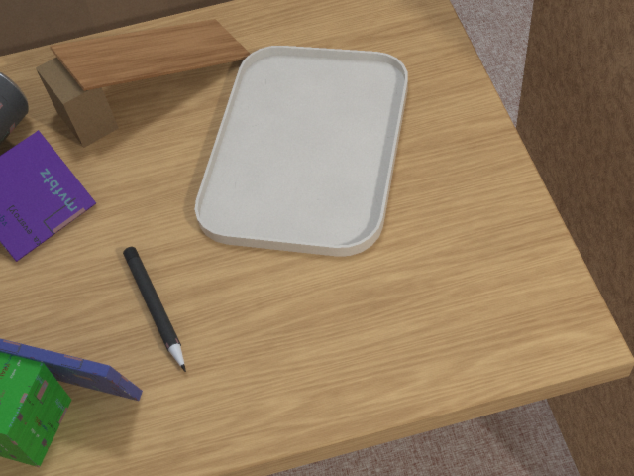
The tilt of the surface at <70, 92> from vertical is 89°.
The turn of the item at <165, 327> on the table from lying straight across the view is 63°.
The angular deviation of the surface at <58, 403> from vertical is 0°.
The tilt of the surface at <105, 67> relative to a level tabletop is 22°.
